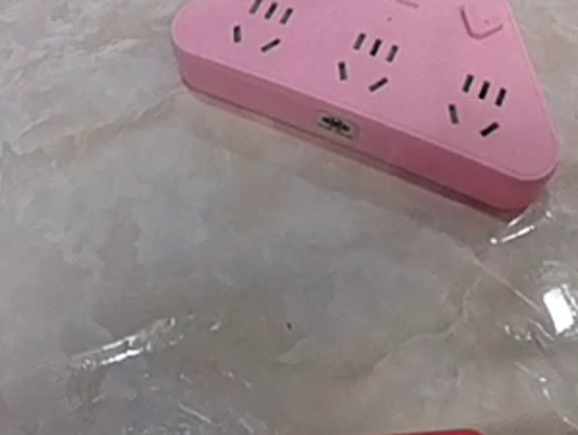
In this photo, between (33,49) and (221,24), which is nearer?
(221,24)

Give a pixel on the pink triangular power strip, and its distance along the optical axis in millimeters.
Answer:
(372, 68), 238 millimeters

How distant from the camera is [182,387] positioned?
215 millimetres

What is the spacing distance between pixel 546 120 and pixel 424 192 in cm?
5.3

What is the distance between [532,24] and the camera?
30.1 cm

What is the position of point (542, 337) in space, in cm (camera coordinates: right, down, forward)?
(8.9, 4.1, 22.6)

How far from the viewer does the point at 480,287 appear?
0.234m

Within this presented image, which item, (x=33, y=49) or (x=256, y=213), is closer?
(x=256, y=213)

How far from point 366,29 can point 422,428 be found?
0.465 feet

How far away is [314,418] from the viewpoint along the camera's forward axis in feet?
0.691

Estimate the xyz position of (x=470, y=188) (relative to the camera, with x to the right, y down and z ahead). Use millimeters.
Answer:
(65, -11, 241)

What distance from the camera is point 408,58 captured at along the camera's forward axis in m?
0.239

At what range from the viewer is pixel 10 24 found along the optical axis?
29.2 cm

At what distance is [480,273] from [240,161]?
97 mm

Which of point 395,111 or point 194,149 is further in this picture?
point 194,149

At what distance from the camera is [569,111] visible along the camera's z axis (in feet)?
0.904

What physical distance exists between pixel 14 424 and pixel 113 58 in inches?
6.07

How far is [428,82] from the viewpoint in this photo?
0.236 m
